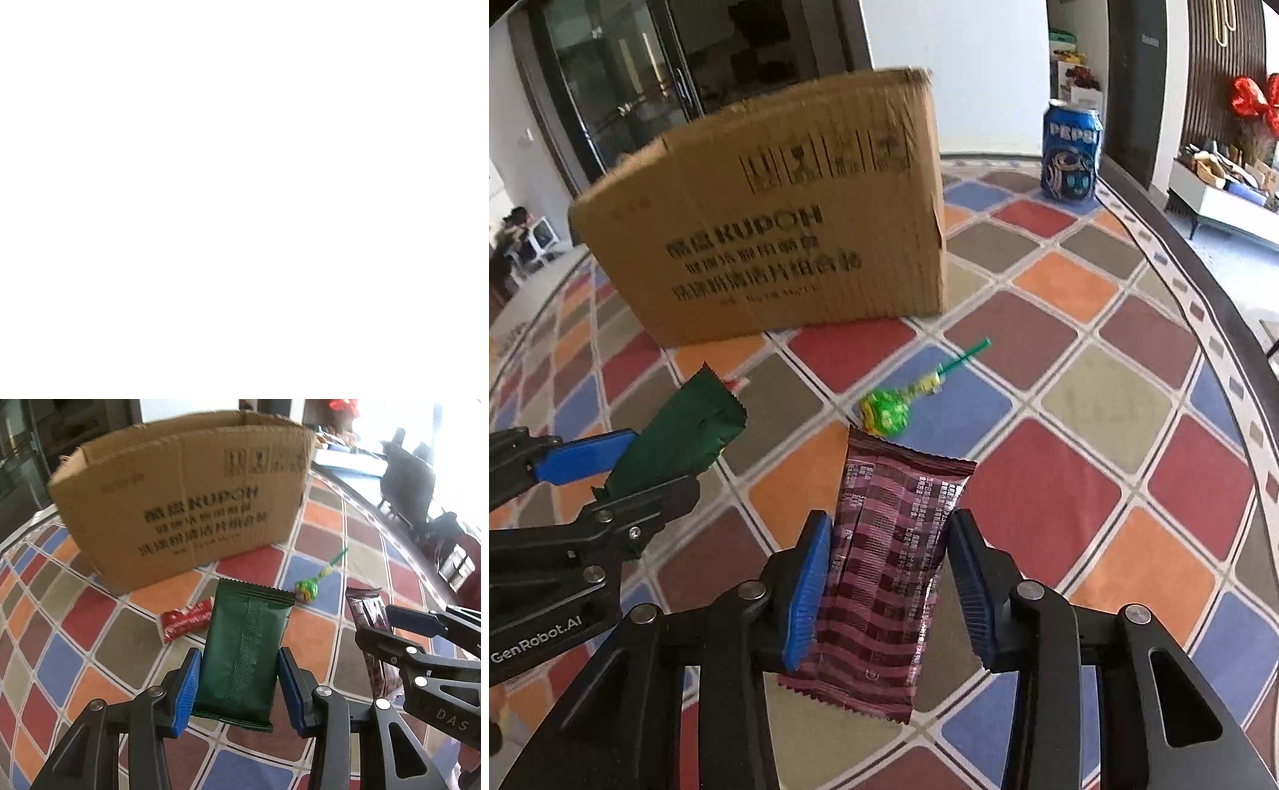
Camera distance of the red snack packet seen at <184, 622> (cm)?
17.5 cm.
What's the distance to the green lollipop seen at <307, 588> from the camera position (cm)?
19.5 cm.
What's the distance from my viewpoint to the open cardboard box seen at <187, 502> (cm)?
15.4 cm.
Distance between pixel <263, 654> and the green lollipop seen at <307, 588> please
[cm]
10.4 cm.
